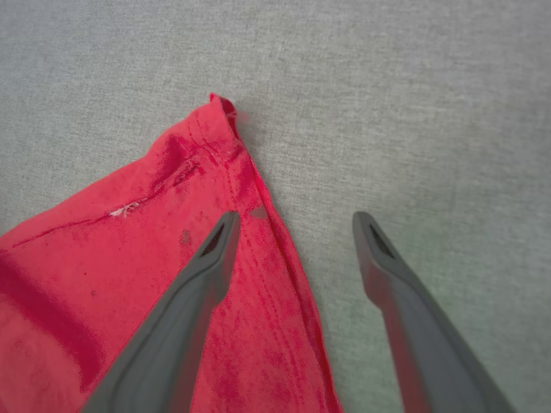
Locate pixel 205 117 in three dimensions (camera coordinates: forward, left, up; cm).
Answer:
(13.4, 3.3, 4.3)

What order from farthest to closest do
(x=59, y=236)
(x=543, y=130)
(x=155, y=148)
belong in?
1. (x=59, y=236)
2. (x=155, y=148)
3. (x=543, y=130)

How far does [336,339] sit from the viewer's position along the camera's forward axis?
122 millimetres

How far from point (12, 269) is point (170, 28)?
0.594 feet

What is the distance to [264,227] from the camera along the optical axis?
0.132m

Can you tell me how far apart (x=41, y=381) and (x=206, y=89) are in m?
0.184

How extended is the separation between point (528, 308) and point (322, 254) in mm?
84

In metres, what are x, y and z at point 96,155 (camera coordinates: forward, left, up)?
(0.170, 0.106, 0.031)

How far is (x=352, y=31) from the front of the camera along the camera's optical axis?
13.5cm

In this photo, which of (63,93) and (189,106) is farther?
(63,93)

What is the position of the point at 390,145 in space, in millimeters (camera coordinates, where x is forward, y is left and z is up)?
(122, -52, 27)

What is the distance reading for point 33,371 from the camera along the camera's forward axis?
156 millimetres

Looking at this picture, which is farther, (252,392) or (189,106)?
(189,106)

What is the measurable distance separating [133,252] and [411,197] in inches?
5.66

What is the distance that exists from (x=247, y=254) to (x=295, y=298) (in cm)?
3.0

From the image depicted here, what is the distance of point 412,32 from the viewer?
127 millimetres

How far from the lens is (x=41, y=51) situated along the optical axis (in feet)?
0.658

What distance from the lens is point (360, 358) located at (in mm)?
118

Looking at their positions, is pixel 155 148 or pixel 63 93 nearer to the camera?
pixel 155 148

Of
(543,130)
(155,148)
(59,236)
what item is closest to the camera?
(543,130)

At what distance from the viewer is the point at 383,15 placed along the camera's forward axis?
132 millimetres

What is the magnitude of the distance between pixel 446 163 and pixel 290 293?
0.089 metres

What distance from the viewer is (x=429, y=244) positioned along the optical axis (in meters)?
0.114
